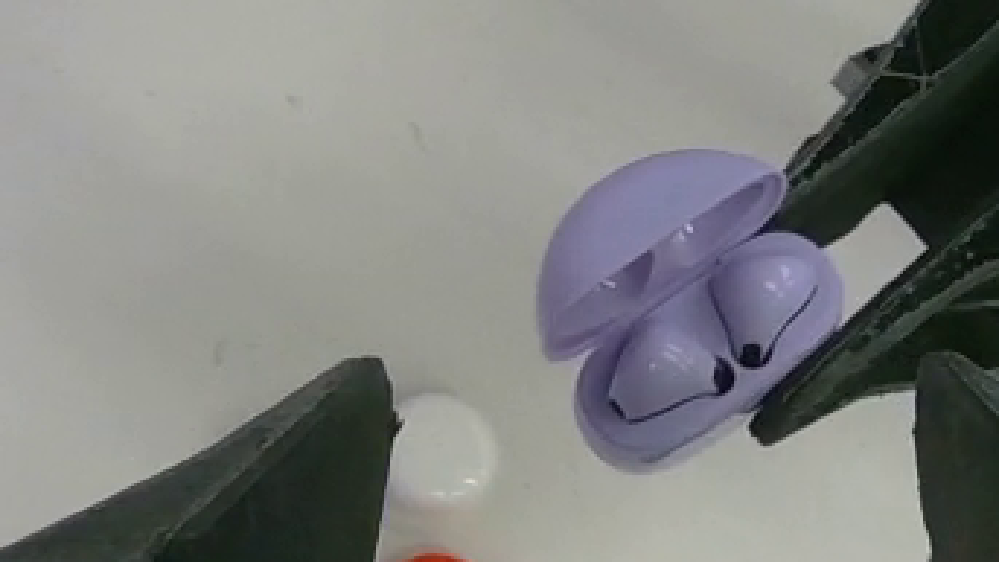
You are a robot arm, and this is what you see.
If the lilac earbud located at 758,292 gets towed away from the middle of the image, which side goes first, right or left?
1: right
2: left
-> 1
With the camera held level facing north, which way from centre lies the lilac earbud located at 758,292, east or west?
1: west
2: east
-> 2
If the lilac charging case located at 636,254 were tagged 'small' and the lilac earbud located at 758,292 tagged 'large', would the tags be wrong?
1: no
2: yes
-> 2
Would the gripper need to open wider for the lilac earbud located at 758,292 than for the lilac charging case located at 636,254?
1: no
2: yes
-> 1
